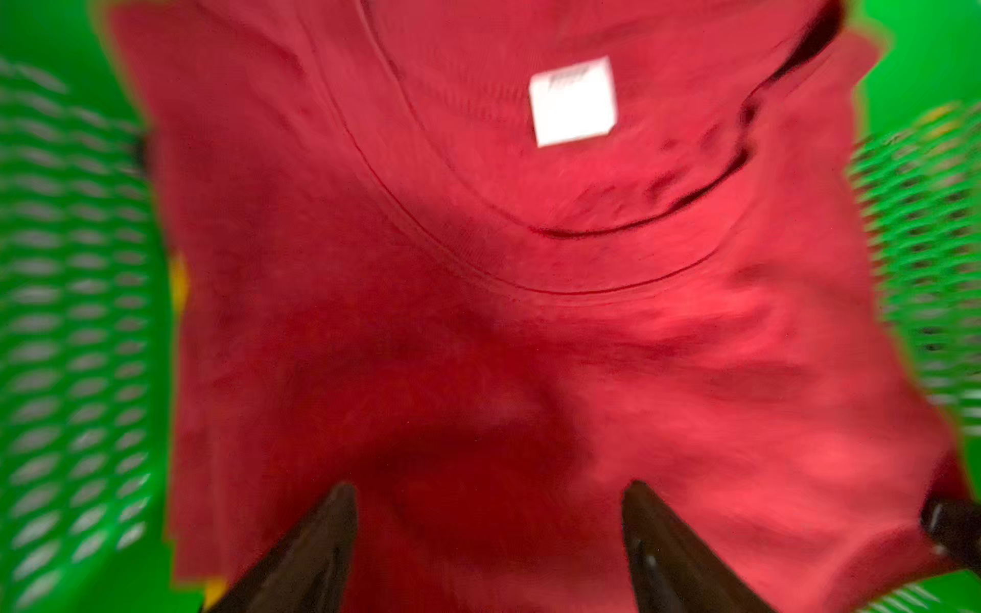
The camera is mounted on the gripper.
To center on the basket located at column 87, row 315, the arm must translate left.
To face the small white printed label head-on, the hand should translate 2.9 cm to the right and 9.4 cm up.
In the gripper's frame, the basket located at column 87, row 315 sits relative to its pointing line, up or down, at 3.9 cm up.
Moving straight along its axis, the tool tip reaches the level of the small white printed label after 7.0 cm.
